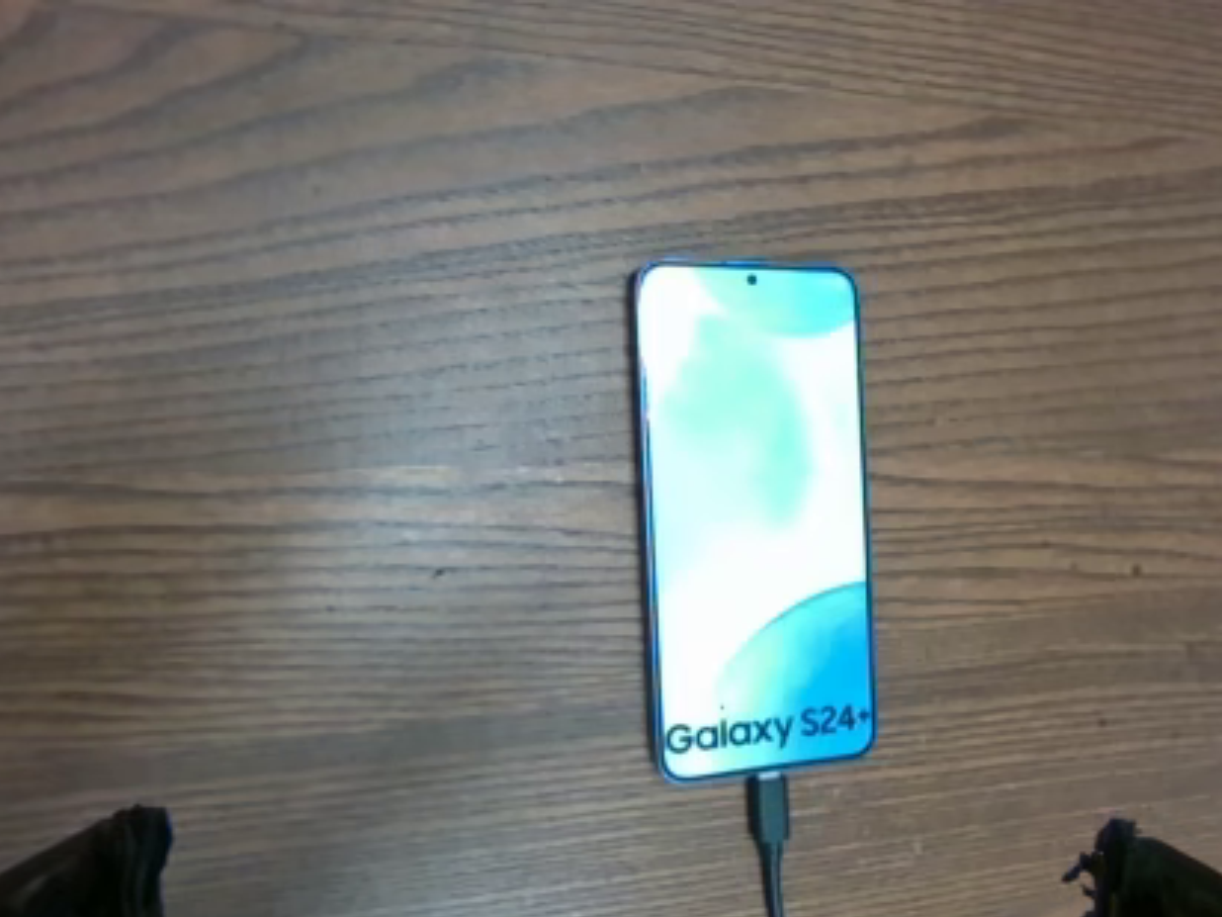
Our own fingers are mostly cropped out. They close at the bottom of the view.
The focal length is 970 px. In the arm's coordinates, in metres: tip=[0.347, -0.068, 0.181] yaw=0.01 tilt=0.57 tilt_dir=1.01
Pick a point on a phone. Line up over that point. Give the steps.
Phone: pixel (748, 369)
Going straight down, the gripper lands at: (420, 662)
Error right in the picture ≈ 0.097 m
Error up in the picture ≈ 0.088 m
Picture right, in the arm's axes = (cos(yaw), sin(yaw)) = (cos(0.01), sin(0.01)) = (1.000, 0.010)
Picture up, in the arm's axes = (-sin(yaw), cos(yaw)) = (-0.010, 1.000)
Move = error right * picture right + error up * picture up = 0.097 * (1.000, 0.010) + 0.088 * (-0.010, 1.000) = (0.096, 0.089) m
Goal = tip + move = (0.347, -0.068) + (0.096, 0.089) = (0.443, 0.021) m
Distance to move = sqrt(0.096^2 + 0.089^2) = 0.131 m
Lined up already (within 0.02 m)? 0.131 >= 0.02, so no
